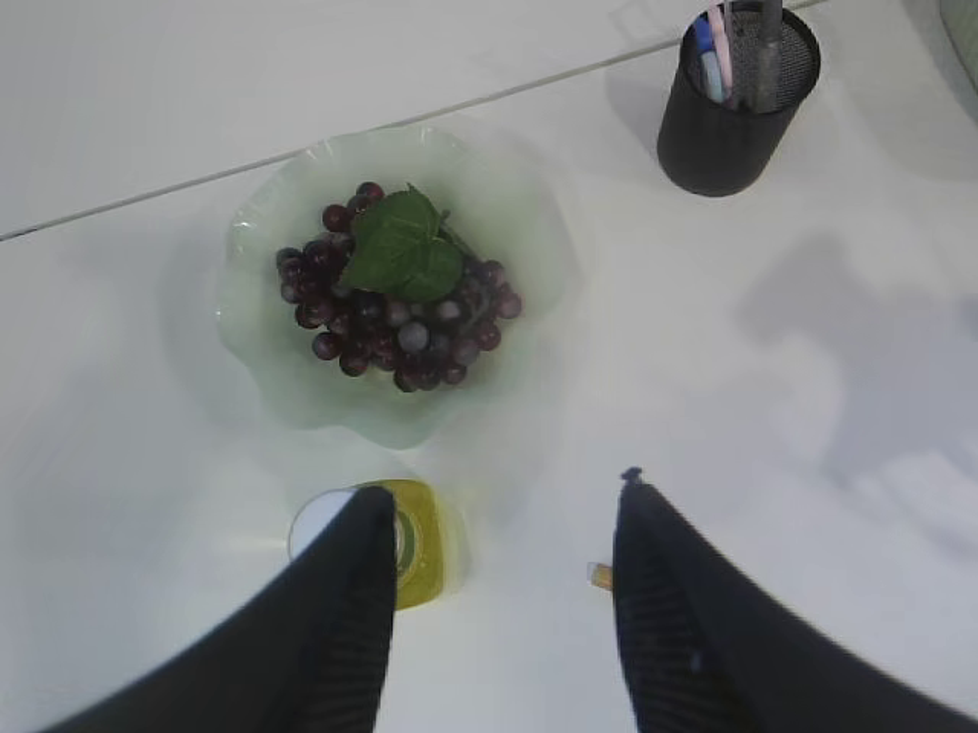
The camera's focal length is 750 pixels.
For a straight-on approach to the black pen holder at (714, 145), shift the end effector 140 millimetres right and 17 millimetres up.
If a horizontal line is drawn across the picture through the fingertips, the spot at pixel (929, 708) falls below it.
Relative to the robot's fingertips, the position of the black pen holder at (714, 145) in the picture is higher.
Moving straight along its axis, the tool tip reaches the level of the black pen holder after 400 millimetres.
